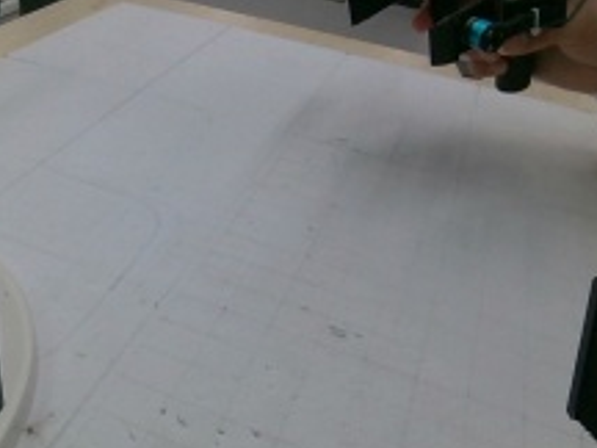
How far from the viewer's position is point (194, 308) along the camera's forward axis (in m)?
0.288

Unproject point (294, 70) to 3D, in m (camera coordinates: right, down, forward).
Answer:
(-0.006, -0.138, 0.557)

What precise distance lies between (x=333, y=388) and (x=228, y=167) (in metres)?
0.187

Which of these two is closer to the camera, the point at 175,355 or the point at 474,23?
the point at 175,355

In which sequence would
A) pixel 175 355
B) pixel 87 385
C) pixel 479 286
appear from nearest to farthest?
pixel 87 385 < pixel 175 355 < pixel 479 286

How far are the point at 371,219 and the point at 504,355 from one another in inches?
4.57

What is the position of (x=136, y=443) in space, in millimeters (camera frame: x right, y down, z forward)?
(-63, 85, 222)

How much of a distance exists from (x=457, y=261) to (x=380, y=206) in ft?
0.204

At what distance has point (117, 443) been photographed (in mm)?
220

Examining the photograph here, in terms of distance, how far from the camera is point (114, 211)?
1.118ft

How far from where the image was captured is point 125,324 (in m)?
0.271

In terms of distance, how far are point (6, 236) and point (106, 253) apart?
0.055 m

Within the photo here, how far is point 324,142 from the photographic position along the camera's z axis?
0.453 m

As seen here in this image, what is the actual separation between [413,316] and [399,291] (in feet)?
0.062

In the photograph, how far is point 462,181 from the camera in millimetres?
440

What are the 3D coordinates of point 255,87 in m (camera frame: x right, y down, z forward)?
(-0.038, -0.115, 0.514)

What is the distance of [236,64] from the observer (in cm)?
54.9

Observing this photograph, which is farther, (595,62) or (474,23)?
(595,62)

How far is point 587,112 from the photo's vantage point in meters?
0.586

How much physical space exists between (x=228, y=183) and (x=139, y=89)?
0.148 meters

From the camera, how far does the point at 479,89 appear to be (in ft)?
1.928

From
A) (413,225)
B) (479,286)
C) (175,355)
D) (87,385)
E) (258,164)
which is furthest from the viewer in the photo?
(258,164)
